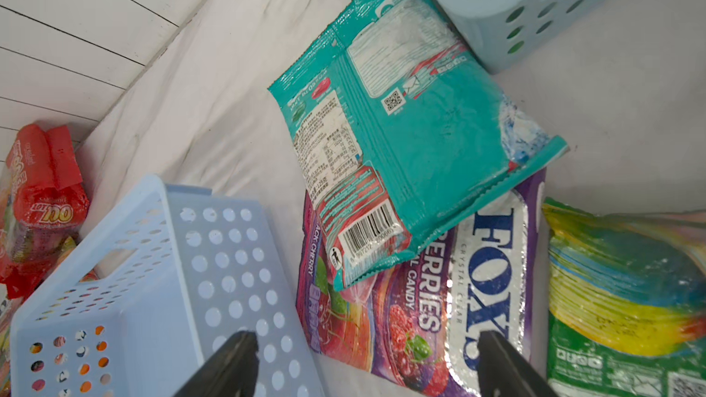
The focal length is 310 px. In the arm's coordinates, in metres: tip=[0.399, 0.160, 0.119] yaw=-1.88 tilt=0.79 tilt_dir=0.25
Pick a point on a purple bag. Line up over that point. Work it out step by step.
Purple bag: pixel (415, 315)
Spot straight below the gripper: (437, 301)
Error right in the image ≈ -0.013 m
Error up in the image ≈ -0.008 m
Image right, in the arm's axes = (cos(yaw), sin(yaw)) = (cos(-1.88), sin(-1.88)) = (-0.304, -0.953)
Image up, in the arm's axes = (-sin(yaw), cos(yaw)) = (0.953, -0.304)
Move = error right · image right + error up · image up = -0.013 · (-0.304, -0.953) + (-0.008) · (0.953, -0.304) = (-0.004, 0.015) m
Goal = tip + move = (0.399, 0.160) + (-0.004, 0.015) = (0.395, 0.175) m
Distance to move = √((-0.004)² + 0.015²) = 0.016 m
Lined up before the move (within 0.02 m)? 0.016 < 0.02, so yes
